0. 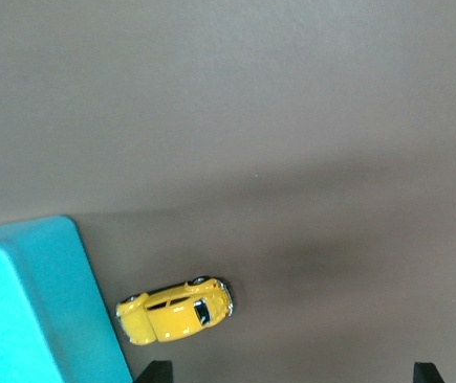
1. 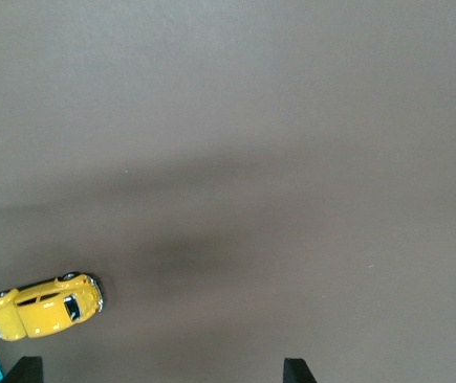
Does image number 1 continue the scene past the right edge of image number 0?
yes
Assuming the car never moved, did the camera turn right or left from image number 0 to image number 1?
right
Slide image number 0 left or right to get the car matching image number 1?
left
